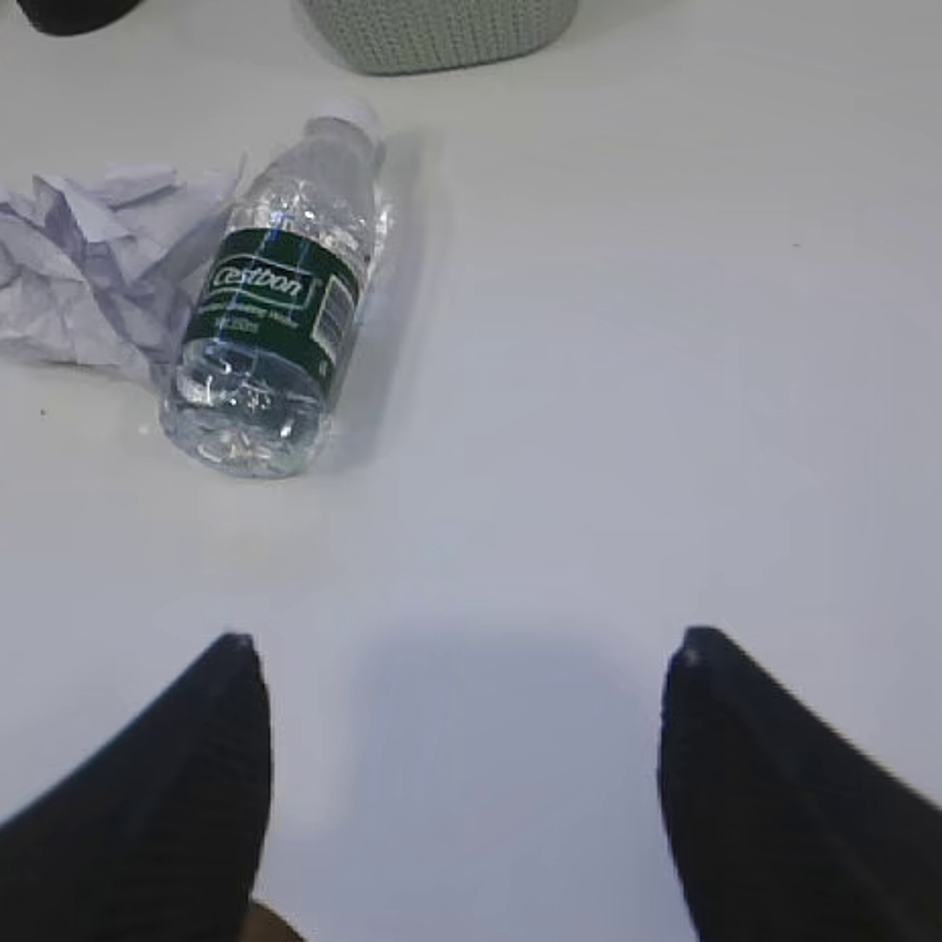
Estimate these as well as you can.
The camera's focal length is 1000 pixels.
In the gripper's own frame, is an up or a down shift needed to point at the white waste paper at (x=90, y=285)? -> Down
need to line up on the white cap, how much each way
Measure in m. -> 0.039 m left; 0.026 m up
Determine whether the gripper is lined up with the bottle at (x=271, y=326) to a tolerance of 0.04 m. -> No
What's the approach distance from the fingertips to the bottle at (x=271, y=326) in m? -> About 0.256 m
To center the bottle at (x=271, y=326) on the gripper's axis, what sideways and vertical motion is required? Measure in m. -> 0.064 m left; 0.039 m down
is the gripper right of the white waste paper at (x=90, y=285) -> Yes
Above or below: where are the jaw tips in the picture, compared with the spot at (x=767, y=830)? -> Above
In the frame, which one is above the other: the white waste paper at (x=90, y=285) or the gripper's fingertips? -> The white waste paper at (x=90, y=285)
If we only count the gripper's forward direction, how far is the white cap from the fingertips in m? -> About 0.366 m
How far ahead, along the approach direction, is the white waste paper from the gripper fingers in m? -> About 0.278 m
